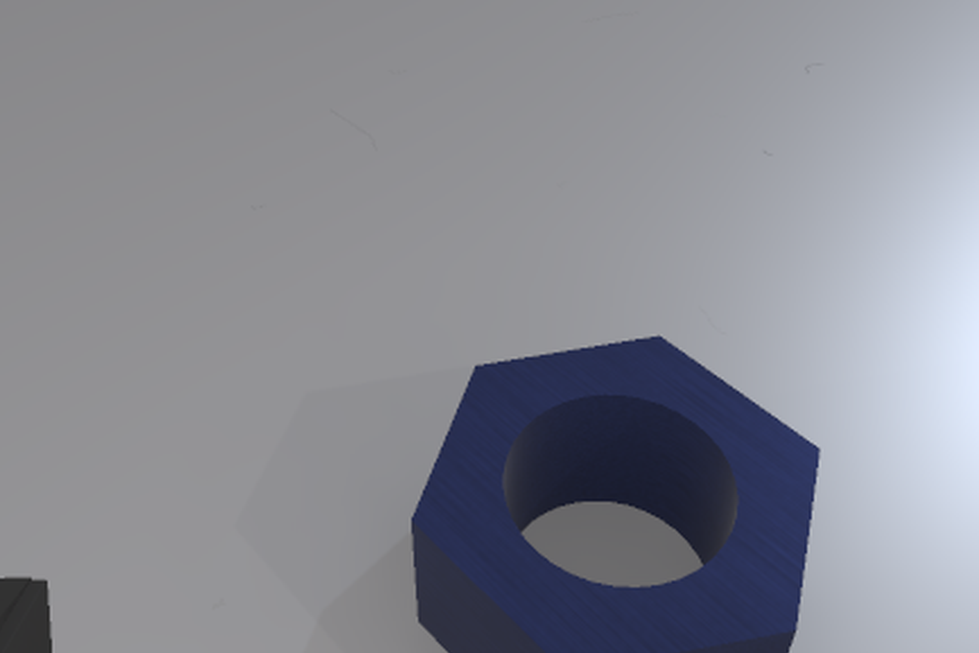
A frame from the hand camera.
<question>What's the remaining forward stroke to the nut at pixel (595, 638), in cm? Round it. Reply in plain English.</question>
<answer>The forward offset of the nut at pixel (595, 638) from the gripper's fingertips along the tool axis is 1 centimetre.</answer>
